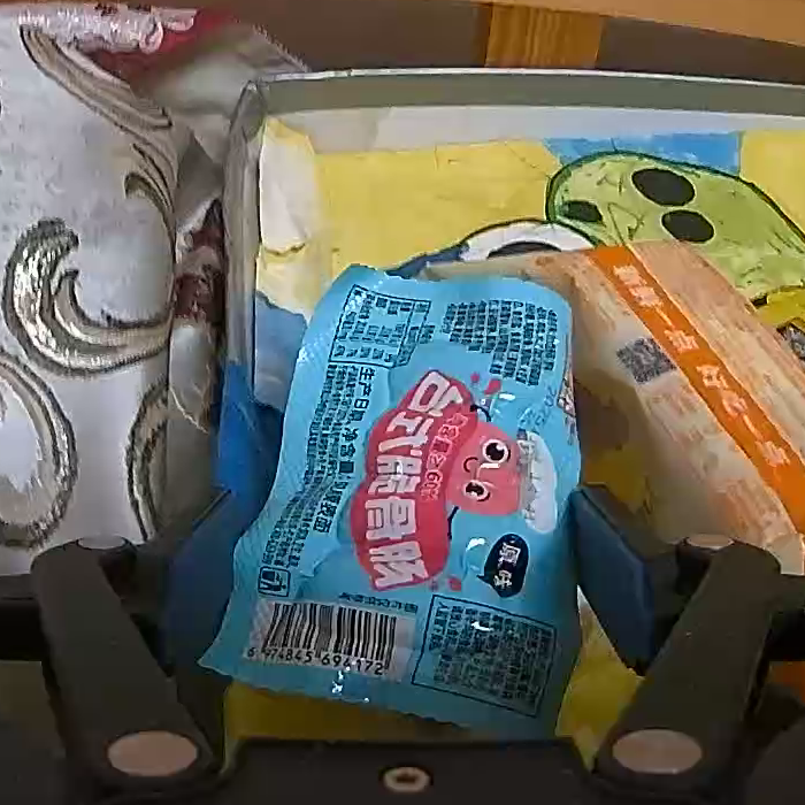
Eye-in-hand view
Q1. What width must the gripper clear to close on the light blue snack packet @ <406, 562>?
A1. 51 millimetres

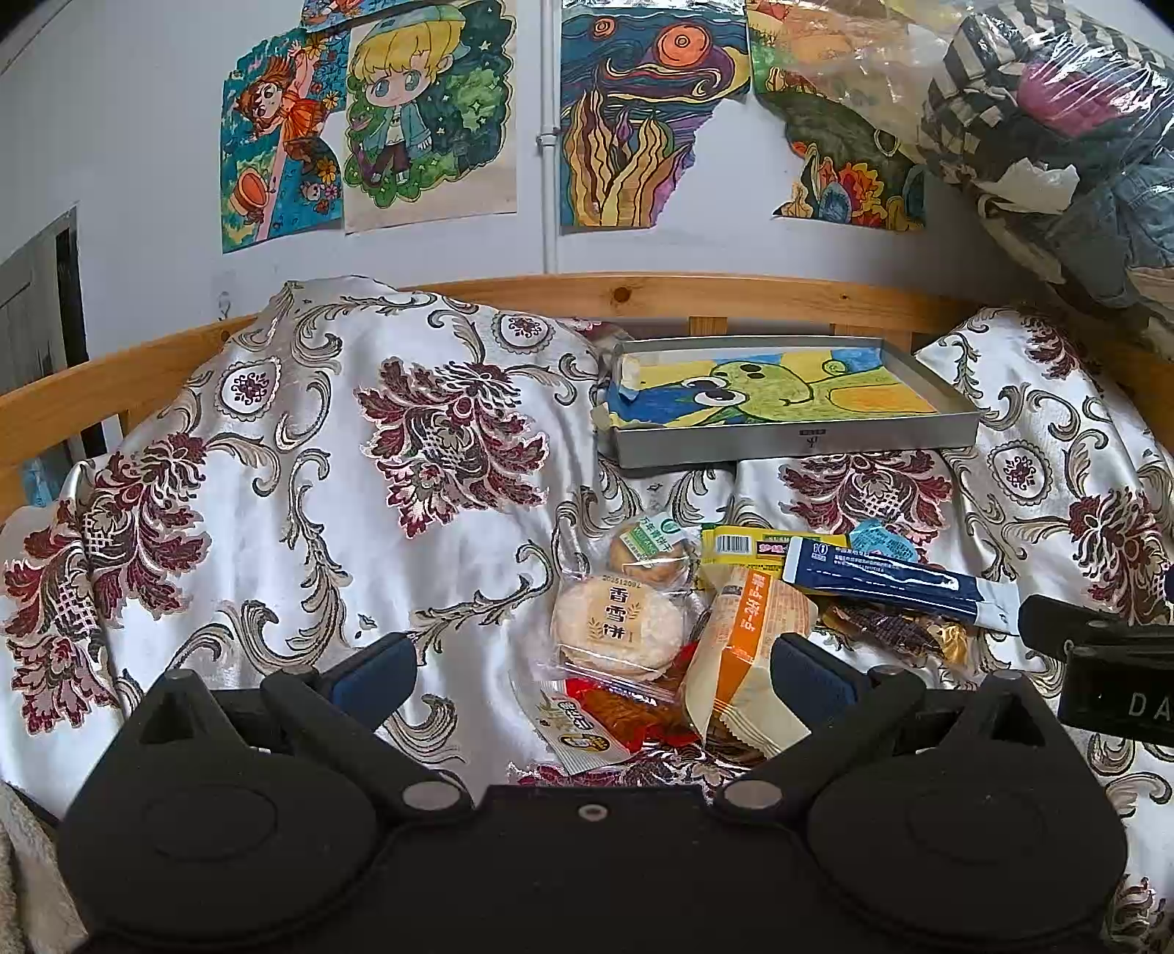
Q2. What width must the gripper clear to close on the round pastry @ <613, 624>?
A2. 73 millimetres

